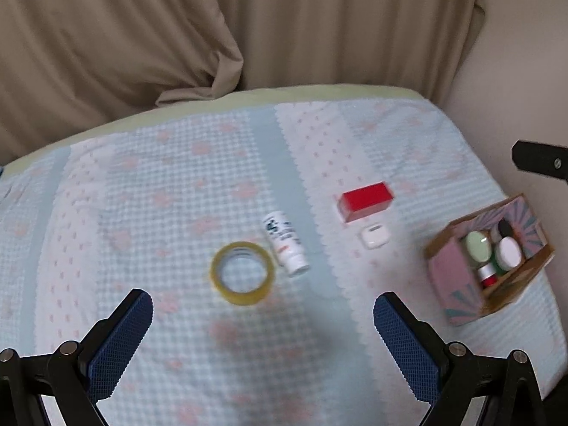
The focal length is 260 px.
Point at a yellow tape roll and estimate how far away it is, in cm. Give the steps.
Pixel: (236, 250)
Endpoints: (220, 249), (266, 295)
Size in the image = sqrt((266 - 220)^2 + (295 - 249)^2) = 65 px
True size ≈ 10.8 cm
Distance from the camera = focal length * true size / size in the image = 260 * 10.8 / 65 = 43.2 cm
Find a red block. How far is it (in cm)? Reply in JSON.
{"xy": [362, 202], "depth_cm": 48.3}
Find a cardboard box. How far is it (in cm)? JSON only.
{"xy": [460, 291], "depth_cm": 34.3}
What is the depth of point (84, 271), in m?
0.44
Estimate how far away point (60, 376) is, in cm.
5.1
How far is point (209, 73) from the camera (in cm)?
66.4
